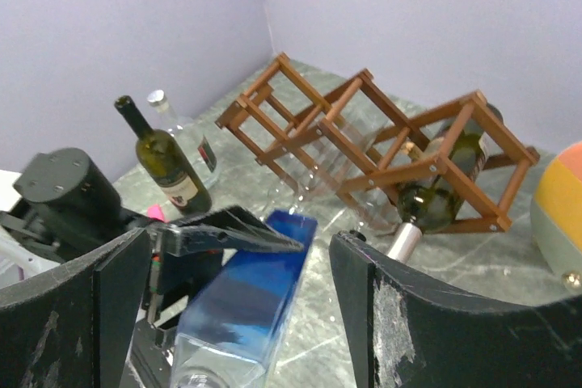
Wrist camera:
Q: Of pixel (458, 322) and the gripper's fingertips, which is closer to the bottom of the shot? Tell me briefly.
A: Pixel (458, 322) is closer to the bottom edge than the gripper's fingertips.
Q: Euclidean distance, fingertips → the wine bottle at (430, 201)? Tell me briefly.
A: Straight-line range from the fingertips to the wine bottle at (430, 201): 36.3 cm.
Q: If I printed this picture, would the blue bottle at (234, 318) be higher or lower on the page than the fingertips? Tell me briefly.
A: The blue bottle at (234, 318) is lower in the picture.
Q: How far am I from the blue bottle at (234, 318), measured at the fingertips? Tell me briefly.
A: Measured from the fingertips, the blue bottle at (234, 318) is 11.6 cm away.
